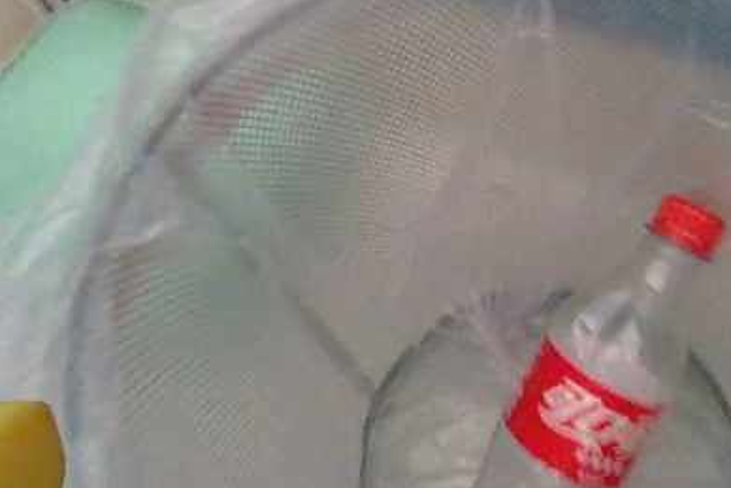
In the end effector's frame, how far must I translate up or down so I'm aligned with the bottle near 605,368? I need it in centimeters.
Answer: 14.0 cm down
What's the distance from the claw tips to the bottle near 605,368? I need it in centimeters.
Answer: 23.6 cm
